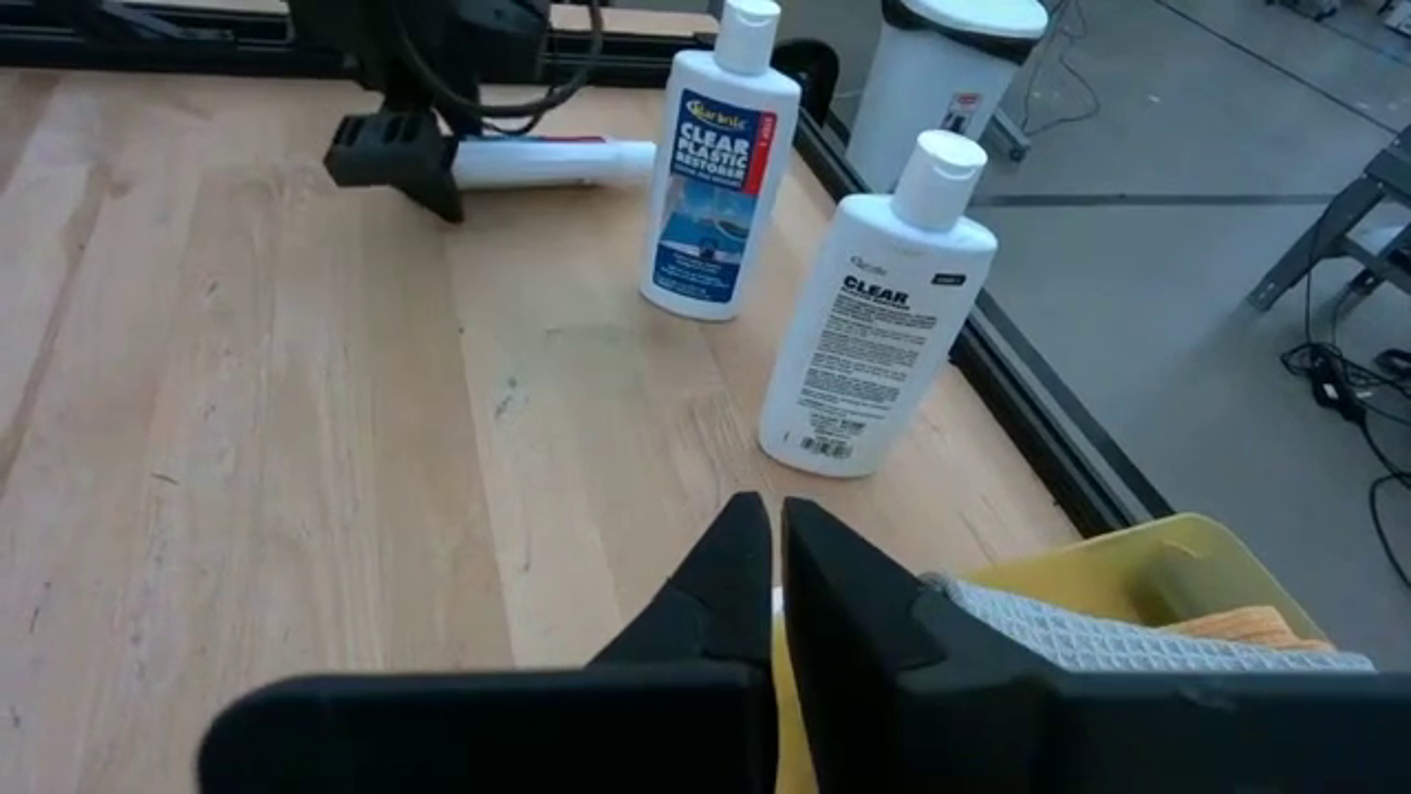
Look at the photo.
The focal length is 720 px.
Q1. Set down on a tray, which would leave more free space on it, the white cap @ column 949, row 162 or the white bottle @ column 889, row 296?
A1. the white cap

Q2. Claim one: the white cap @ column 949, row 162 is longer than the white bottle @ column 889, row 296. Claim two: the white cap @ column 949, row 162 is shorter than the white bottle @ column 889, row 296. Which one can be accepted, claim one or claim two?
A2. claim two

